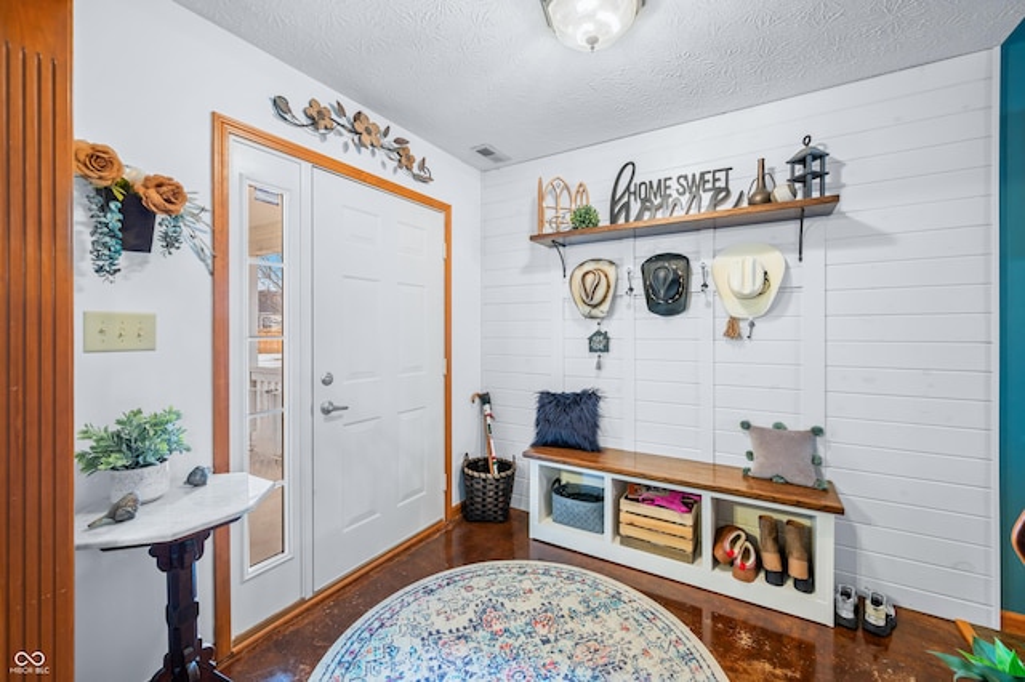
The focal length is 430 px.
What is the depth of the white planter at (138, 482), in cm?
135.7
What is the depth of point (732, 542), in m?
2.219
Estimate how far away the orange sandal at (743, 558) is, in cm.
212.7
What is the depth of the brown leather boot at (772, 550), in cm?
208.4
